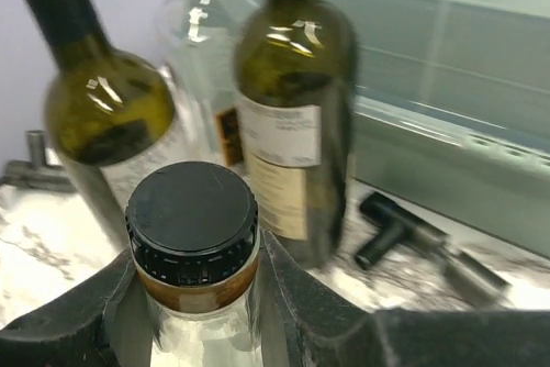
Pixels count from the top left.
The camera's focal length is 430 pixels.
Distance, the wine bottle @ <296, 47> to the black cap @ <192, 212> (centimetres)?
14.8 centimetres.
How far away from the viewer does the black cap @ <192, 212> sit (centimetres)?
10.0 centimetres.
What's the range from the camera to the wine bottle @ <296, 47> (centimetres)?
21.9 centimetres.
Does the width of the black cap @ <192, 212> exceed 7 centimetres? Yes or no?
No.
